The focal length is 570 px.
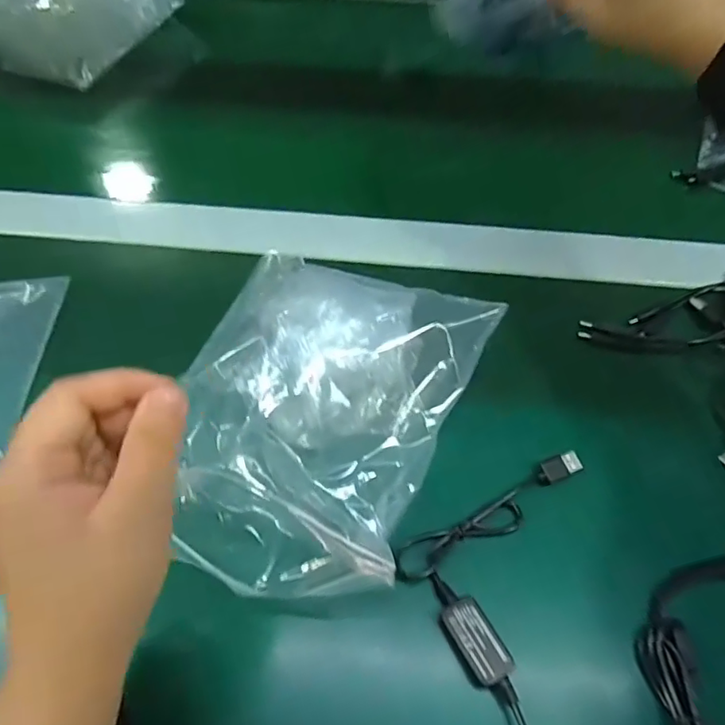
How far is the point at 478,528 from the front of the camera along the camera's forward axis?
1.102 ft

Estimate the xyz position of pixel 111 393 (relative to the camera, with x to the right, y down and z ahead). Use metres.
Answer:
(-0.093, 0.012, 0.210)

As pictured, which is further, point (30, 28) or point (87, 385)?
point (30, 28)

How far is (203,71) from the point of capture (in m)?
0.771

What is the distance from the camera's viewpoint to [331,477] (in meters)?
0.347

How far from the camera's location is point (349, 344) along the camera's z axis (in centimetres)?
34.2

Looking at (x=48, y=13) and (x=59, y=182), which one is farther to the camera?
(x=59, y=182)

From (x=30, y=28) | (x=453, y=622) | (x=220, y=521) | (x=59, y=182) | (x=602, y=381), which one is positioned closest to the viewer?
(x=453, y=622)

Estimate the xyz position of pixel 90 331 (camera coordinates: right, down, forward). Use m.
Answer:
(-0.354, -0.041, 0.736)

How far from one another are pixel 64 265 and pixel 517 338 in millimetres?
569

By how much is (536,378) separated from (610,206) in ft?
1.151

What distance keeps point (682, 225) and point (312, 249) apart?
1.250 ft

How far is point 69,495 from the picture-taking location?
193mm

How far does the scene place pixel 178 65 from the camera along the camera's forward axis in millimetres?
745

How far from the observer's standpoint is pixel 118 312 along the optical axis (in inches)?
29.65

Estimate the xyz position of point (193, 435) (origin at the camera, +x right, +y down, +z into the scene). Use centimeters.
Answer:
(-10.2, 4.4, 34.4)

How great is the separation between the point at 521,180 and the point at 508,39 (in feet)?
0.525

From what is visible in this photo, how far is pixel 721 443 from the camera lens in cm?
36.7

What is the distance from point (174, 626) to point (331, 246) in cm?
31.5

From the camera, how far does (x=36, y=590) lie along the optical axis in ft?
0.612

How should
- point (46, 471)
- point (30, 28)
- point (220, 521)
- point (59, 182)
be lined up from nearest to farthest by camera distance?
point (46, 471)
point (220, 521)
point (30, 28)
point (59, 182)

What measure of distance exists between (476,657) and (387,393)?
0.159 metres

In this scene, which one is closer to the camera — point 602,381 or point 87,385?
point 87,385
